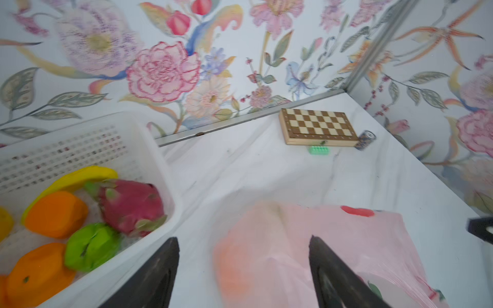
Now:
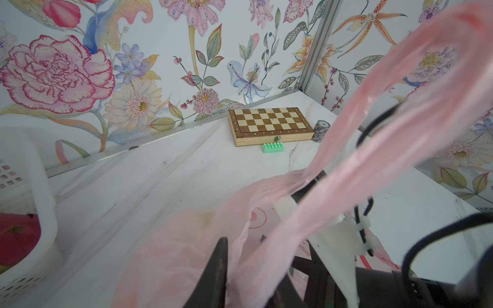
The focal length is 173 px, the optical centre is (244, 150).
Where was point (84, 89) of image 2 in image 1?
[176, 84]
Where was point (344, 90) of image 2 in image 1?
[392, 100]
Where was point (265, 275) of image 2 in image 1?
moved
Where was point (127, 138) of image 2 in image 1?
[194, 123]
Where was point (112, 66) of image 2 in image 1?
[199, 66]
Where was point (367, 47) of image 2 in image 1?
[429, 62]
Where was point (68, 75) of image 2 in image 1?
[169, 72]
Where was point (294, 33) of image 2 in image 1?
[355, 37]
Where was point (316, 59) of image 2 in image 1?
[369, 63]
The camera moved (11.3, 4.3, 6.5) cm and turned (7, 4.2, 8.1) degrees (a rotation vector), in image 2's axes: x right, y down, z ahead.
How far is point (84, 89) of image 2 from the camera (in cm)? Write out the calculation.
In image 1: (176, 84)
Lens distortion: small
Corrected for the turn = (176, 84) rotated by (-7, -4.2, -8.1) degrees = (156, 116)
Parallax in x = 156 − 84 = 72 px
Pixels from centre = 156 − 244 = -88 px
Depth = (focal length × move right − pixels from centre × move ahead) ÷ parallax = (173 × 11.3 − (-88) × 6.5) ÷ 72 = (1954.9 − (-572)) ÷ 72 = 2526.9 ÷ 72 = 35.1 cm
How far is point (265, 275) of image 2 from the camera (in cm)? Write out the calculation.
In image 1: it moved, so can't triangulate
Estimated depth ≈ 6.7 cm
